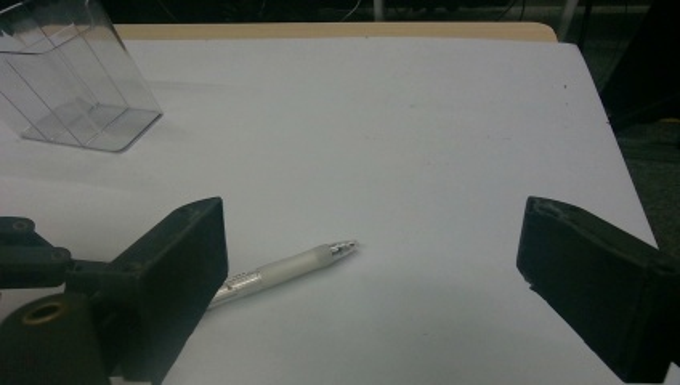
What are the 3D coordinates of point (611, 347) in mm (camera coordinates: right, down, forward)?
(52, 30, 66)

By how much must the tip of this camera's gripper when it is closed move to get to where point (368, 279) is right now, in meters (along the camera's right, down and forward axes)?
(0.006, 0.040, 0.072)

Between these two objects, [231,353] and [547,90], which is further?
[547,90]

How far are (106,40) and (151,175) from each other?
0.104 metres

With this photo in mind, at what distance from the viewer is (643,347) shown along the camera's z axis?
0.198ft

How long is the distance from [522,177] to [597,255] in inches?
6.60

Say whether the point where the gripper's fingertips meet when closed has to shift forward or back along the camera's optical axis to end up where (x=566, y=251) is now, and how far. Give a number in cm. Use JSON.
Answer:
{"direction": "back", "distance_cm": 3.7}

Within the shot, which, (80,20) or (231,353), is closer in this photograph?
(231,353)

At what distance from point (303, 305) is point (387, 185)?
9.4 centimetres

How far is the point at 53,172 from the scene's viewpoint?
28.2cm

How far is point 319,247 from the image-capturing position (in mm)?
189

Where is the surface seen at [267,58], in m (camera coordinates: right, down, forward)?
(-0.077, -0.142, 0.370)

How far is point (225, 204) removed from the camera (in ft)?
0.768

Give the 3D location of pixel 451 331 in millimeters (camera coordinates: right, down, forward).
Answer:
(52, 65, 163)

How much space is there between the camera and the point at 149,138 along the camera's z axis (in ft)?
0.972

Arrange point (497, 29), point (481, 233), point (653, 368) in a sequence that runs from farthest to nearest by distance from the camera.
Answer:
point (497, 29)
point (481, 233)
point (653, 368)

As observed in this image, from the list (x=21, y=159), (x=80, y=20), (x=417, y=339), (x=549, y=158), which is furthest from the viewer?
(x=21, y=159)

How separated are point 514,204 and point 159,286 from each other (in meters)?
0.199

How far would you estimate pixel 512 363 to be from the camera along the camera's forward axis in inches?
5.93

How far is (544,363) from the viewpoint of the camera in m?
0.149

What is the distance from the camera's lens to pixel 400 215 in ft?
0.692

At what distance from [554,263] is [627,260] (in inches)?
0.65

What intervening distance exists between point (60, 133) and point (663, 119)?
1.476m

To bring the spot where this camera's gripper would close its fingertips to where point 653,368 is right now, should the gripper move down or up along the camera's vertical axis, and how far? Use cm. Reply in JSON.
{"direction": "down", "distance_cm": 2.4}

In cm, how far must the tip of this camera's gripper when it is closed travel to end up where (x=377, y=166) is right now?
13.3

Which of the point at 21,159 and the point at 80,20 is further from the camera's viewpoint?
the point at 21,159

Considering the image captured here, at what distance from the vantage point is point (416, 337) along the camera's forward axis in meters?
0.162
